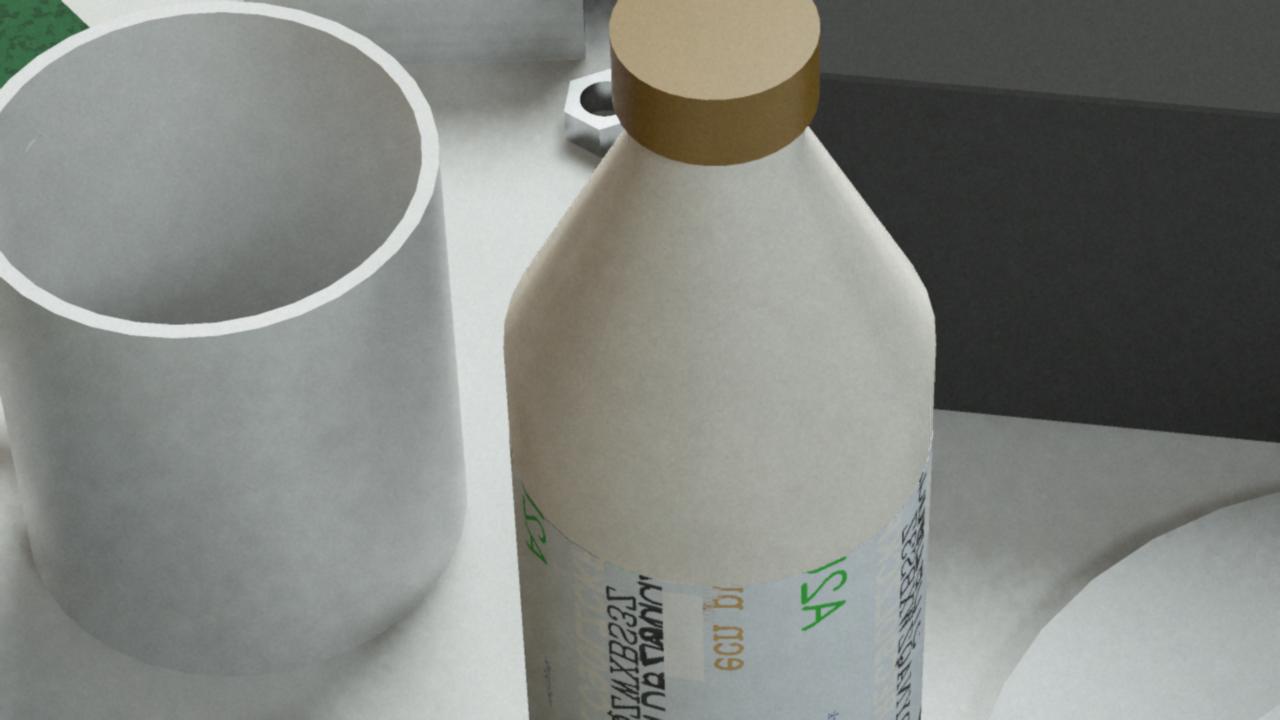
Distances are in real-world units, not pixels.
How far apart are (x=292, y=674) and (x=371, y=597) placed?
21 millimetres

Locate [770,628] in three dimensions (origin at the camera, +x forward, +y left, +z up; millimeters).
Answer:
(640, -20, -41)

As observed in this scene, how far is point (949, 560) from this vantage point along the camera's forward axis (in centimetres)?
79.7

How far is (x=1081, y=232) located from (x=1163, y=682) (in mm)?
86

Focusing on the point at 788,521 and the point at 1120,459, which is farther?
the point at 1120,459

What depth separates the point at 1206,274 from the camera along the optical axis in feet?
2.568

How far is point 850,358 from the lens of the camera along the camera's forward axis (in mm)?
616

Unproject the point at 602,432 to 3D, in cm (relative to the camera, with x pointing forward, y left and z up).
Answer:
(61.8, 0.6, -1.1)

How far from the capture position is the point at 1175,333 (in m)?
0.796

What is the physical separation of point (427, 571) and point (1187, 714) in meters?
0.145

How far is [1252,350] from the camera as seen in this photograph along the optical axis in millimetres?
796

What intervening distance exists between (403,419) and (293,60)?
0.238 ft

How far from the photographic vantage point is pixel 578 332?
617 millimetres

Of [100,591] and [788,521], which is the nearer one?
[788,521]

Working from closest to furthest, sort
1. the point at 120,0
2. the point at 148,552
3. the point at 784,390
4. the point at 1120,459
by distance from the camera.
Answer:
the point at 784,390, the point at 148,552, the point at 1120,459, the point at 120,0

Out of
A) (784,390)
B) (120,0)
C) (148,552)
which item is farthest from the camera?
(120,0)

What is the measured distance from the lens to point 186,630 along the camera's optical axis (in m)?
0.773

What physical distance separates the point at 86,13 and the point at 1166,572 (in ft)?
0.919

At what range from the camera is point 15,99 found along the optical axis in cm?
75.6

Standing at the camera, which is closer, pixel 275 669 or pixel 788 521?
pixel 788 521

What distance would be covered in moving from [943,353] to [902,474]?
0.580 feet

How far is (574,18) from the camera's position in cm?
88.5

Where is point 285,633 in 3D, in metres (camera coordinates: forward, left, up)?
(0.774, 0.066, -0.051)
